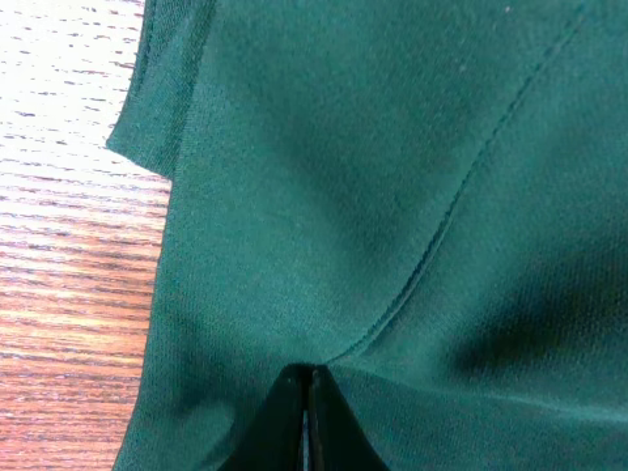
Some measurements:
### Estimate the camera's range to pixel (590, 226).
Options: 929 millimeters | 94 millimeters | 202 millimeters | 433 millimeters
94 millimeters

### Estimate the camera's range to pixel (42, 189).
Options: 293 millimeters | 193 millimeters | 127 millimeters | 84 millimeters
84 millimeters

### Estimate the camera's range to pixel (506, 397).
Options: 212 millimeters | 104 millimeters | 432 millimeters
104 millimeters

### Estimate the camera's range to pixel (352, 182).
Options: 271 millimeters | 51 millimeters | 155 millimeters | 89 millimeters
89 millimeters

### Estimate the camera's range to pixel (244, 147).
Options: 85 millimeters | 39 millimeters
85 millimeters

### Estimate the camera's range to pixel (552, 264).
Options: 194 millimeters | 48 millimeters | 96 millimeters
96 millimeters

